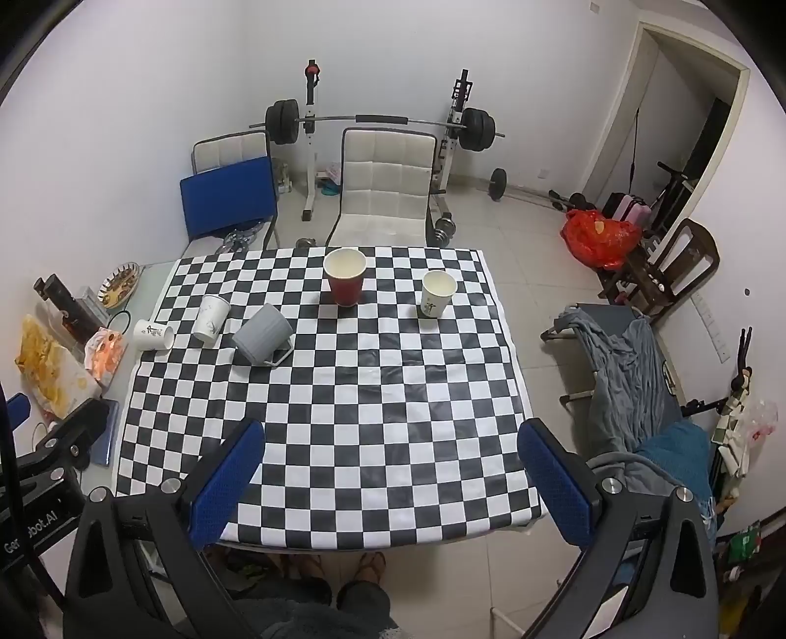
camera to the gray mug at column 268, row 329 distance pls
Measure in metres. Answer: 0.555
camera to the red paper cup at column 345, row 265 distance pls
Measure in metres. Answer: 0.611
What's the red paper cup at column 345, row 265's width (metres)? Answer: 0.074
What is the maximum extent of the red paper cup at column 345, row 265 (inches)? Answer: 5.1
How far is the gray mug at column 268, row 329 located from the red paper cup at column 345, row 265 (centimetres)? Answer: 20.2
